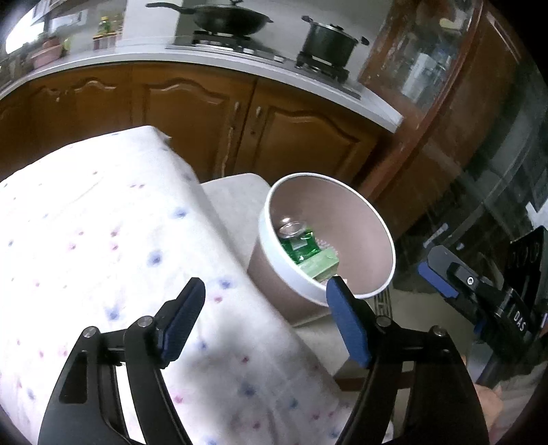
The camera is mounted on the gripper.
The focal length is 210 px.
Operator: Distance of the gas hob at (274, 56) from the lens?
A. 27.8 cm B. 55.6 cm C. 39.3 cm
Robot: B. 55.6 cm
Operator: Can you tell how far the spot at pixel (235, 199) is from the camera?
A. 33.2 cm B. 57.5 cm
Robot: B. 57.5 cm
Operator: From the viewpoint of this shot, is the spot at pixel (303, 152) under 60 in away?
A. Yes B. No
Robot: A. Yes
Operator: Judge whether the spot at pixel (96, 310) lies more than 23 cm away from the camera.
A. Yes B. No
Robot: B. No
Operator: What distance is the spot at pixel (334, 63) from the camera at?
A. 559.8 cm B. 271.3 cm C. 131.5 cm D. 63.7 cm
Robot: D. 63.7 cm
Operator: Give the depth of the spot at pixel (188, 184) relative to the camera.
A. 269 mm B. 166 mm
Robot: A. 269 mm
